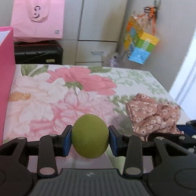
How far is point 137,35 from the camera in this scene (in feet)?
2.423

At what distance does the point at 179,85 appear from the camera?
0.700 meters

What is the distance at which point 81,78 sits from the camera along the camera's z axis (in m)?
0.349

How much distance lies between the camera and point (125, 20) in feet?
3.373

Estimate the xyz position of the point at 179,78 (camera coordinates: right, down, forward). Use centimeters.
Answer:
(42.0, -9.8, 66.3)

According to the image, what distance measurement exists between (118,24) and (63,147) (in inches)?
45.13

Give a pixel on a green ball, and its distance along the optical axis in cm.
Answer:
(89, 137), 12.6 cm

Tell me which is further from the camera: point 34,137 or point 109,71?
point 109,71

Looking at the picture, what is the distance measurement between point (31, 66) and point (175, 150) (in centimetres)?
36.9

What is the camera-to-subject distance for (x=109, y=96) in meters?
0.316

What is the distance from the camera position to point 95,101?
296 millimetres

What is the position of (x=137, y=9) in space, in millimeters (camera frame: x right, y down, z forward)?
(293, -632, 883)

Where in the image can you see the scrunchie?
[152, 114]

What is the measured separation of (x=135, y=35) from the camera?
0.768m

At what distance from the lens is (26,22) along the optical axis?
2.233ft

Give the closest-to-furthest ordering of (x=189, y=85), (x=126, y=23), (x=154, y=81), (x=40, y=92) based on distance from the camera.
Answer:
1. (x=40, y=92)
2. (x=154, y=81)
3. (x=189, y=85)
4. (x=126, y=23)

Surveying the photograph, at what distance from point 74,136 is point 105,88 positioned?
216 mm

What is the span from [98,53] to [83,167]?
1.092 metres

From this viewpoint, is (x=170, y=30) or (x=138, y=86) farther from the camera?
(x=170, y=30)
